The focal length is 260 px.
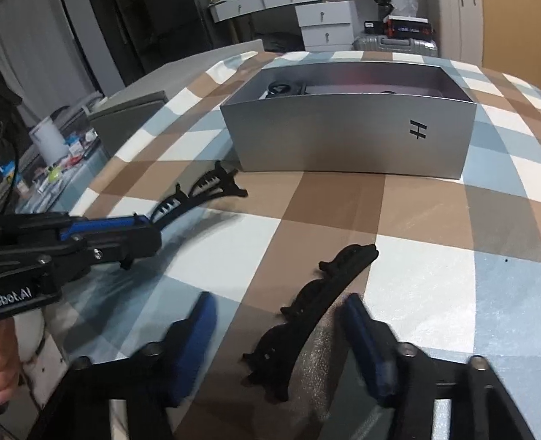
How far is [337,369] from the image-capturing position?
102 mm

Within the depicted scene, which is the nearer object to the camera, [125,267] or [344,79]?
[125,267]

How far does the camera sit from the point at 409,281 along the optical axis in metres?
0.122

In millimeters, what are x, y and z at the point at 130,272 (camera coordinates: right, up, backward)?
(-107, -39, -175)

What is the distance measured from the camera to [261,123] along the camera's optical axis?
0.181 m

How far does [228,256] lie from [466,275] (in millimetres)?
144

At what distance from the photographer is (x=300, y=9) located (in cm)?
122.6

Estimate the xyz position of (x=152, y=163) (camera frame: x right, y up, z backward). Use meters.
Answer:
(-0.144, 0.070, -0.290)

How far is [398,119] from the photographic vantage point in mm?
145

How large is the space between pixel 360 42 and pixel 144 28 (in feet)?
6.270

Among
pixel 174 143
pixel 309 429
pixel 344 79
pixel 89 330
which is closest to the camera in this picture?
pixel 309 429

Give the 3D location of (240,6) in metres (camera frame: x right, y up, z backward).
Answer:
(-0.220, 1.454, -1.326)

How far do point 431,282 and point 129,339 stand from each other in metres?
0.183

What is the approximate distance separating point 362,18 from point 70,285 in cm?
212.5

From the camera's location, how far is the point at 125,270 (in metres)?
0.177

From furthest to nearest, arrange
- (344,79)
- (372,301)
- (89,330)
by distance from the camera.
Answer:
(344,79) > (89,330) > (372,301)

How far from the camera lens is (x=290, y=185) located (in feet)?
0.644

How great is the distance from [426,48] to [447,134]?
133.8 cm

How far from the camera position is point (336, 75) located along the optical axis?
0.717 ft

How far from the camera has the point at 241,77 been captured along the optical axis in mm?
461

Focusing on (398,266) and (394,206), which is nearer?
(398,266)

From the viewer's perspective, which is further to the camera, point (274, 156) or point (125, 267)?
point (274, 156)

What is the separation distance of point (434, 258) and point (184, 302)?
0.150 metres
